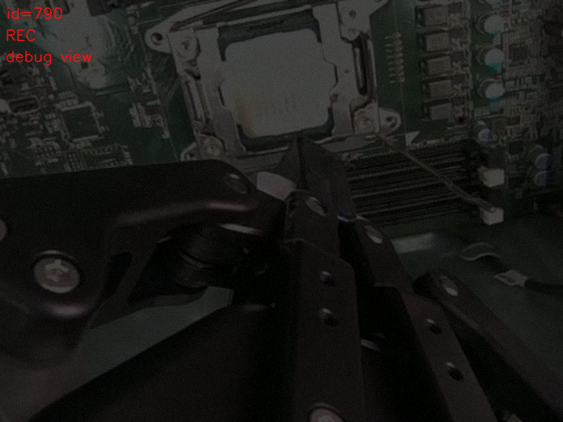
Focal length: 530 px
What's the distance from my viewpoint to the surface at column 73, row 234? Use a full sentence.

The z-distance from the camera to the surface at column 73, row 234 is 7.7cm.

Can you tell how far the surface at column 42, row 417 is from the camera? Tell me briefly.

The surface at column 42, row 417 sits 5.9cm from the camera.

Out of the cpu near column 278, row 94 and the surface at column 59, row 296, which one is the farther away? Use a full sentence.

From the camera's viewpoint, the farther of the cpu near column 278, row 94 and the surface at column 59, row 296 is the cpu near column 278, row 94.

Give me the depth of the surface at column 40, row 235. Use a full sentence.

The camera sees the surface at column 40, row 235 at a depth of 7.4cm.

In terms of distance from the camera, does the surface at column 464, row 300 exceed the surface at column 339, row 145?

No.

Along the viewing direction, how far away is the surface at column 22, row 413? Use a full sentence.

The depth at the surface at column 22, row 413 is 6.4cm.

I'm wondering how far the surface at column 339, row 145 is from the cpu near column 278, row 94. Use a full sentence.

The distance from the cpu near column 278, row 94 to the surface at column 339, row 145 is 4.0cm.

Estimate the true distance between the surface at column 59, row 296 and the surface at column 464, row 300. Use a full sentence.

distance from the surface at column 59, row 296 to the surface at column 464, row 300 is roughly 8.3cm

